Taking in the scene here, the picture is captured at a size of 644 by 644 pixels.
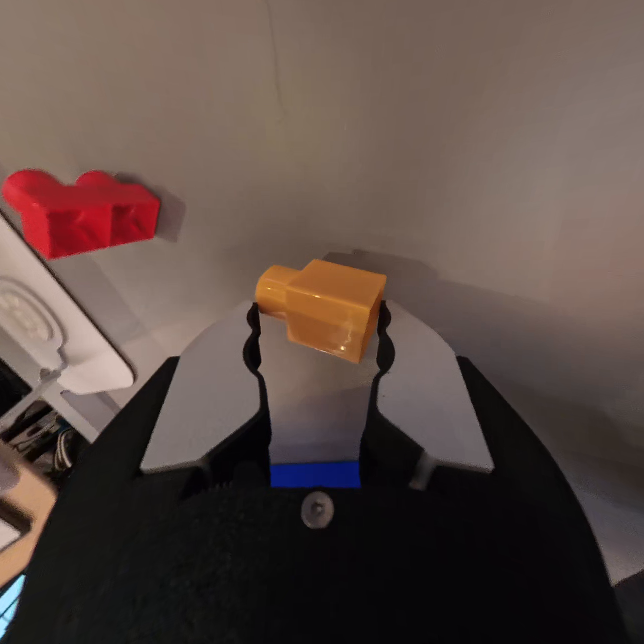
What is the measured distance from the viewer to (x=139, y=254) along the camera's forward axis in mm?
213

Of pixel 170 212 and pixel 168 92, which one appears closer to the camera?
pixel 168 92

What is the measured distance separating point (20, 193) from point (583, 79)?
0.245m

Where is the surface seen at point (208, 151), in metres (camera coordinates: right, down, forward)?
(-0.065, -0.099, 0.156)

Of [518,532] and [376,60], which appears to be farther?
[376,60]

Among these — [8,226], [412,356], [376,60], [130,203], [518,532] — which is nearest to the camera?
[518,532]

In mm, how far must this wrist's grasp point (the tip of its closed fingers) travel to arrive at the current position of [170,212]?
128

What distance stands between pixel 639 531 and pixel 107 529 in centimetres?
34.2

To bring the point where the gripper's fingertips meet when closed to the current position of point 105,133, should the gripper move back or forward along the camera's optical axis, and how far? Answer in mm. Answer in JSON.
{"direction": "forward", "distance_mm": 27}

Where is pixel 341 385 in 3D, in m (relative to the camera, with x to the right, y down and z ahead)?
(0.016, 0.052, 0.220)

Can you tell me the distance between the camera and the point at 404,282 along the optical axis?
6.38 inches

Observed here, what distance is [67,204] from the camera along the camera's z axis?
0.451ft

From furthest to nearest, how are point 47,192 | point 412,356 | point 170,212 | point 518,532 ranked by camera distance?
point 170,212 > point 47,192 > point 412,356 > point 518,532

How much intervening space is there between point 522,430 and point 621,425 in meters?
0.171

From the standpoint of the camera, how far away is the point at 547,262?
13.5 centimetres

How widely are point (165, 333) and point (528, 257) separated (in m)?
0.281

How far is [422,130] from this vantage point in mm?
123

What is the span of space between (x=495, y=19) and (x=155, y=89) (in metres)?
0.163

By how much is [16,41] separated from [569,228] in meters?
0.316

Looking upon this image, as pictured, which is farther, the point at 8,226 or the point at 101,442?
the point at 8,226

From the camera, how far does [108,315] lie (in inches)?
10.50

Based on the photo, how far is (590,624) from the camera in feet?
0.131

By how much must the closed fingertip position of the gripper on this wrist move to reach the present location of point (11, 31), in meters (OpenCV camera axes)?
(-0.176, -0.156, 0.011)

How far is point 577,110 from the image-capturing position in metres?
0.106

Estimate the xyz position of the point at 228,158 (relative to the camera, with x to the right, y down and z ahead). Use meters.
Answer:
(-0.053, -0.094, 0.155)

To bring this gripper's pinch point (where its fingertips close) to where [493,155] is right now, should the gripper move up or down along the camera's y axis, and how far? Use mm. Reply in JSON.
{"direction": "up", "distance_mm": 64}

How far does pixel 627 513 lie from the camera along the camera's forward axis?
0.200 m
